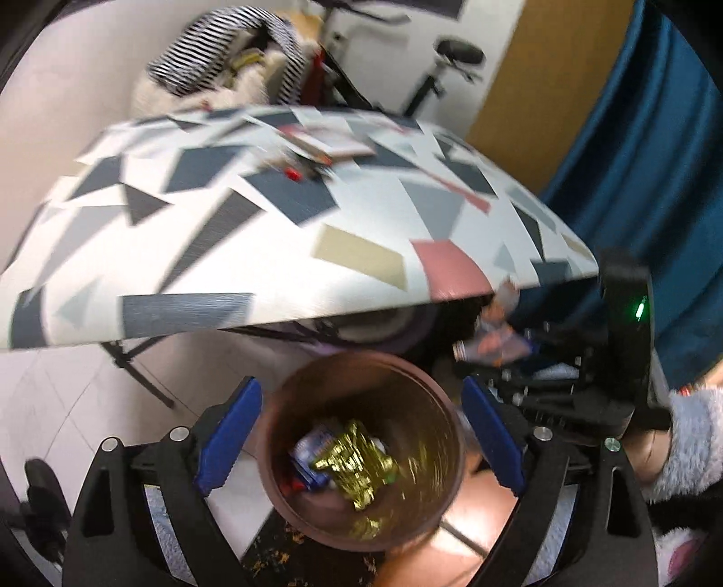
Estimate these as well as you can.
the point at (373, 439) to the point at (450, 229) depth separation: 18 cm
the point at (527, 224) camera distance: 40 cm
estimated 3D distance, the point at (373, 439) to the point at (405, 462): 8 cm
